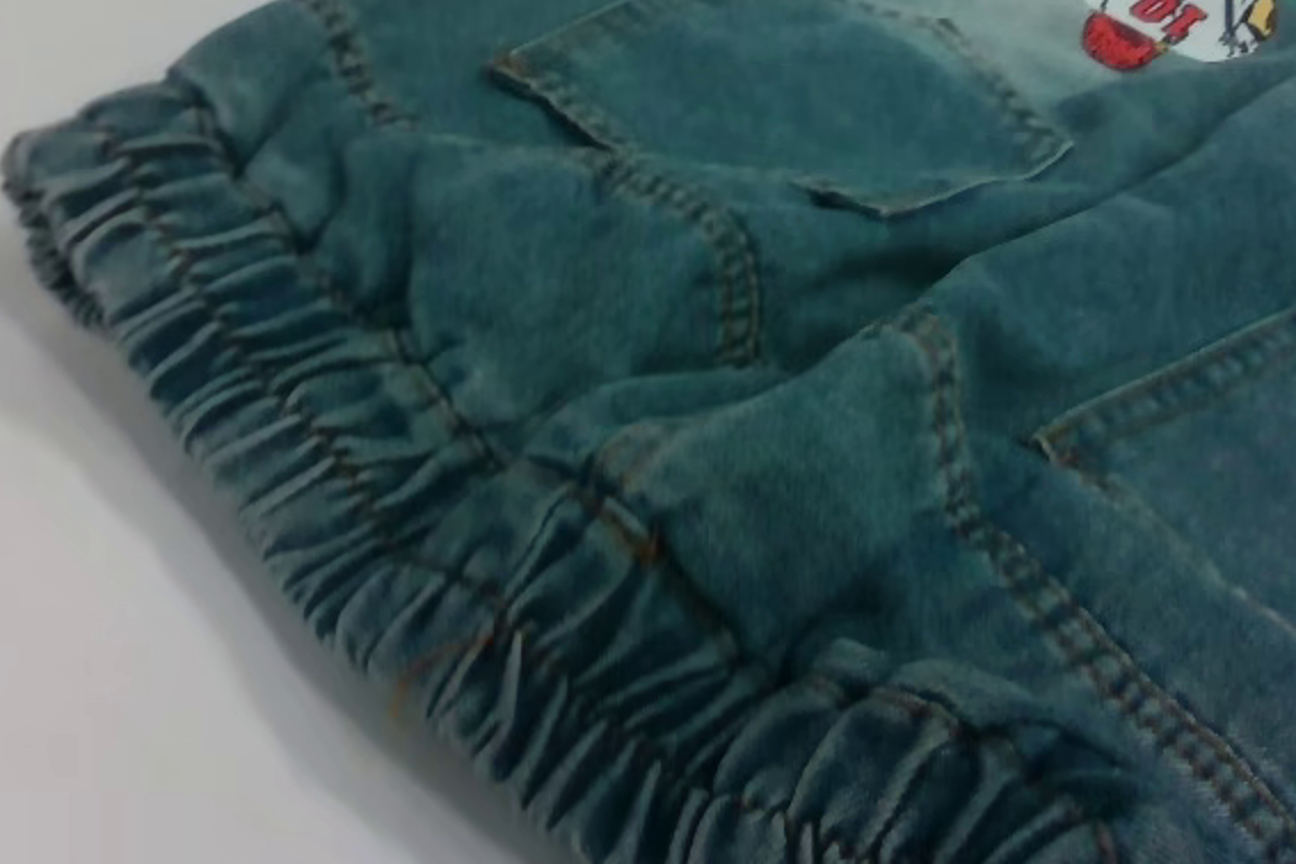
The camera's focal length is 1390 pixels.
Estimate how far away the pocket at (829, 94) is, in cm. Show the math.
Actual size ≈ 13.8 cm
Edges: (562, 28), (1064, 153)
Apparent size = √((1064 − 562)² + (153 − 28)²) = 517 px
Distance from the camera = focal length × actual size / apparent size = 1390 × 13.8 / 517 = 37.1 cm
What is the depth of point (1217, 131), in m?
0.377
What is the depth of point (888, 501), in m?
0.259
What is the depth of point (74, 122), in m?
0.292
